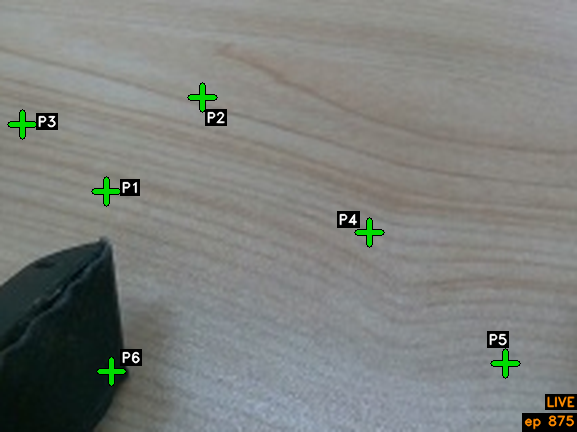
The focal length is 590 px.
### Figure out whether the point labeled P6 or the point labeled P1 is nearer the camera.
The point labeled P6 is nearer the lens.

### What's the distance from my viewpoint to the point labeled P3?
Somewhere near 127 mm.

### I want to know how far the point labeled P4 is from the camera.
Looks like 109 mm.

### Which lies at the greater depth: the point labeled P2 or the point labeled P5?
The point labeled P2 is the farther one.

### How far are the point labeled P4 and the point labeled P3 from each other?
I get 76 mm.

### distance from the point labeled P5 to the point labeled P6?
Around 64 mm.

